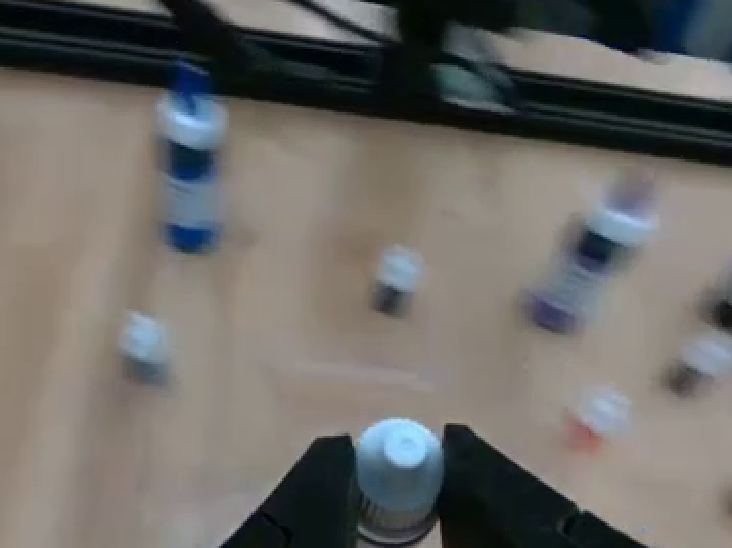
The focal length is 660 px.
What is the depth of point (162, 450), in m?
0.339
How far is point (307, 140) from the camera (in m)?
0.510
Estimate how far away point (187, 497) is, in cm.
32.6
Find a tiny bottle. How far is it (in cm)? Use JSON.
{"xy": [193, 115], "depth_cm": 35.1}
